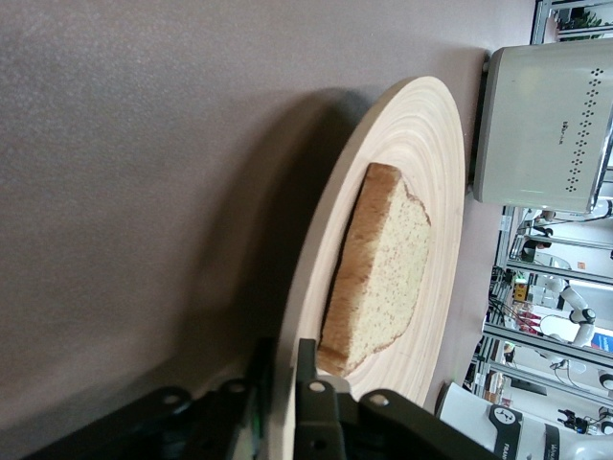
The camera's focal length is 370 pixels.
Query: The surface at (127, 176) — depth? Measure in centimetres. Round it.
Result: Roughly 12 cm from the viewpoint.
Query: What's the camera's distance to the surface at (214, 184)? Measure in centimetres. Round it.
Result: 15 cm from the camera.
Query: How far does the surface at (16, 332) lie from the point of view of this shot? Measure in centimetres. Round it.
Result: Close to 10 cm.
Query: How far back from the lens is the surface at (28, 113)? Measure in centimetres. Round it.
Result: Depth: 9 cm.
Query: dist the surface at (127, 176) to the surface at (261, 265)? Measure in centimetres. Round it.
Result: approx 8 cm
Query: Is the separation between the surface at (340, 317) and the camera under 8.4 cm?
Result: No.
